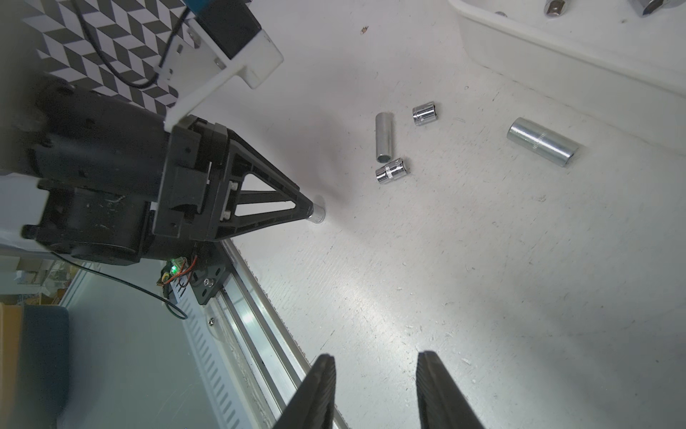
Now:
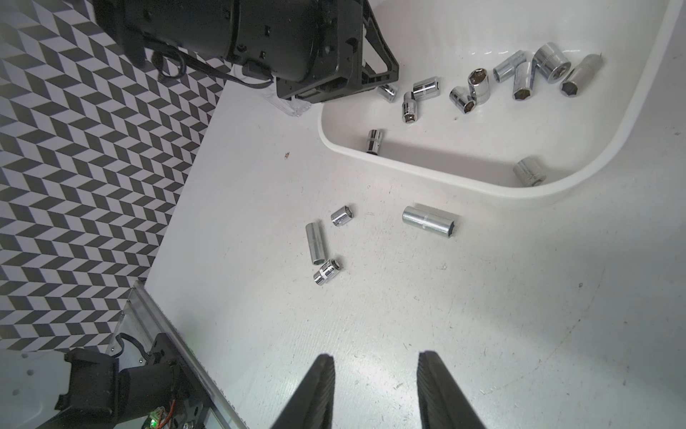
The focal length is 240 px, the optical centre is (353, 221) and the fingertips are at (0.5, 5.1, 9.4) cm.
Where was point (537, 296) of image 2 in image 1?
[657, 257]
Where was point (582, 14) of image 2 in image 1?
out of view
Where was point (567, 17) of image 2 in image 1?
out of view
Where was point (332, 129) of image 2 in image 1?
out of view
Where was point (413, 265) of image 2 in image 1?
[501, 188]
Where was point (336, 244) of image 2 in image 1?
[407, 145]
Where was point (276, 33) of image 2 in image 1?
out of view
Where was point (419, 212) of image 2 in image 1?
[534, 128]
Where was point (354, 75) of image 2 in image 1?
out of view
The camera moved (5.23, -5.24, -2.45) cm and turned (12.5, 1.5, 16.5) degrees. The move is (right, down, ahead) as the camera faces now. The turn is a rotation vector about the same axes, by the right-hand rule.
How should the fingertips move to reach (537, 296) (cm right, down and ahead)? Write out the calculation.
In image 1: (657, 257)
Lens distortion: small
Without the rotation = (657, 257) rotated by (-12.5, -1.5, -16.5) degrees = (651, 222)
Parallax in x = 651 − 537 = 114 px
Pixels from centre = 651 − 353 = 298 px
Depth = (focal length × move right − pixels from centre × move ahead) ÷ parallax = (240 × 5.23 − 298 × (-2.45)) ÷ 114 = (1255.2 − (-730.1)) ÷ 114 = 1985.3 ÷ 114 = 17.4 cm
Right of the camera ≈ 13.2 cm
Down from the camera ≈ 5.1 cm
Offset = (right, down, depth) − fingertips = (13.2, 5.1, 17.4) − (0.5, 5.1, 9.4) = (12.7, 0.0, 8.0) cm
Is that point where the fingertips would close? no
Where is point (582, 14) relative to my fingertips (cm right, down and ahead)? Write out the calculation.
In image 1: out of view, so can't triangulate
Estimated depth ≈ 17.7 cm
Right of the camera ≈ 16.8 cm
Down from the camera ≈ -14.4 cm
Offset = (right, down, depth) − fingertips = (16.8, -14.4, 17.7) − (0.5, 5.1, 9.4) = (16.3, -19.5, 8.3) cm
Is that point where the fingertips would close? no
